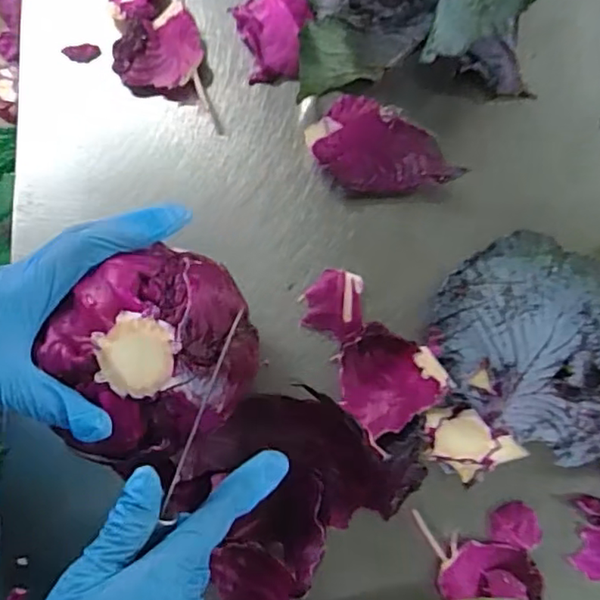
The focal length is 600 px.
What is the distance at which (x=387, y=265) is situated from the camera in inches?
18.83

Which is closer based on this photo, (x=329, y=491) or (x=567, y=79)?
(x=329, y=491)

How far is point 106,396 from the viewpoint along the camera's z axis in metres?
0.323

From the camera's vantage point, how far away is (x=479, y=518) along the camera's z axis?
434mm

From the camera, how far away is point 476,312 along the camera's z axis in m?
0.453

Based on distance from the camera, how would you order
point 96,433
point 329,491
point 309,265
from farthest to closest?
point 309,265 > point 329,491 > point 96,433

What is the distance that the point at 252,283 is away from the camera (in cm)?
47.1

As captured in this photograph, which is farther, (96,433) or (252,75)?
(252,75)

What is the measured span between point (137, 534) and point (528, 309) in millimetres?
306

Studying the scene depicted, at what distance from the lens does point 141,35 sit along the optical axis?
19.79 inches

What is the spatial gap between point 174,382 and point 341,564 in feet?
0.728

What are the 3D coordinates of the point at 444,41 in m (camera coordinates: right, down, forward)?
(0.097, -0.173, 0.400)

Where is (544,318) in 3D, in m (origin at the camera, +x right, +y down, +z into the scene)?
(0.177, 0.014, 0.428)

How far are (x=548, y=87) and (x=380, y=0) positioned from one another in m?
0.167

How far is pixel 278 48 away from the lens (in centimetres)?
49.5

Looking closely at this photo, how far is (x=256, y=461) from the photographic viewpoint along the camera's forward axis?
1.114 feet

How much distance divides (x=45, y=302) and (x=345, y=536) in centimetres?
28.2

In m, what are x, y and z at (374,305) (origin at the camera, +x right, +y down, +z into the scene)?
(0.059, 0.004, 0.470)

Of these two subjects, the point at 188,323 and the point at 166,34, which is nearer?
the point at 188,323

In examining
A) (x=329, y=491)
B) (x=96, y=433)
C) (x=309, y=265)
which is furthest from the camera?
(x=309, y=265)

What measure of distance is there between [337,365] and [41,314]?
8.35 inches

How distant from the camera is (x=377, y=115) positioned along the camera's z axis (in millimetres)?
485

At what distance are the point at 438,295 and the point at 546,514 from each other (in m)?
0.178
